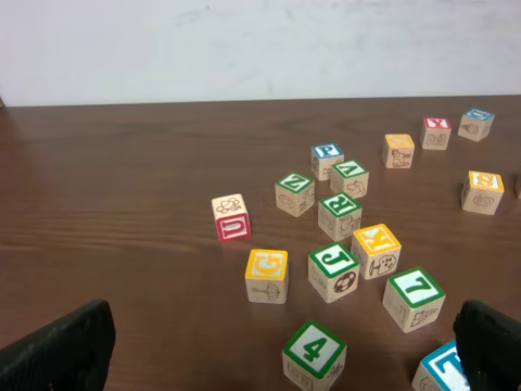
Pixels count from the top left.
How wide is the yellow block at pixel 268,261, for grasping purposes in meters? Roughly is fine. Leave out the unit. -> 0.03
